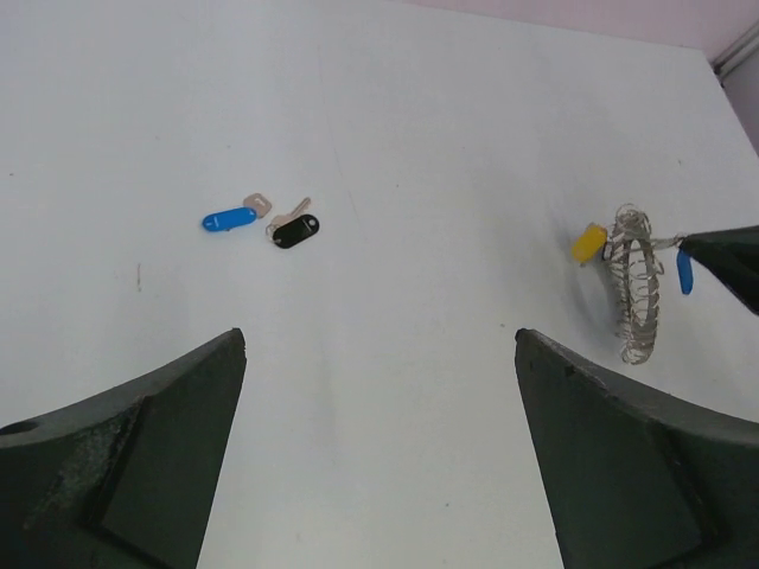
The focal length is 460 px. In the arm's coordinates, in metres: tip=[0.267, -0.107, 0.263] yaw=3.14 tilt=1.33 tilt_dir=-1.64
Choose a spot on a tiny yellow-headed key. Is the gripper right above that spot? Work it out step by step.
Tiny yellow-headed key: at (591, 242)
Where the gripper would land: (296, 439)
Offset right in the picture ≈ 0.303 m
Offset up in the picture ≈ 0.210 m
Picture right, in the arm's axes = (cos(yaw), sin(yaw)) = (cos(3.14), sin(3.14)) = (-1.000, 0.002)
Picture up, in the arm's axes = (-sin(yaw), cos(yaw)) = (-0.002, -1.000)
Move = offset right × picture right + offset up × picture up = 0.303 × (-1.000, 0.002) + 0.210 × (-0.002, -1.000) = (-0.303, -0.209) m
Target = tip + move = (0.267, -0.107) + (-0.303, -0.209) = (-0.036, -0.316) m
Length of the move = √((-0.303)² + (-0.209)²) = 0.368 m
Lined up (within 0.02 m)? 0.368 ≥ 0.02, so no
